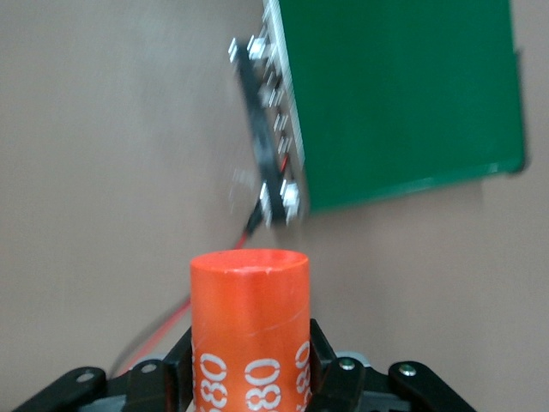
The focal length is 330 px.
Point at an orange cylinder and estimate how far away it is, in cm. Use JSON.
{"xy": [249, 292], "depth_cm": 10.7}
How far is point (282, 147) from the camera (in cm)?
20.7
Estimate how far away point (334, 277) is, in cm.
28.1
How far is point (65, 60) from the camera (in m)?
0.24
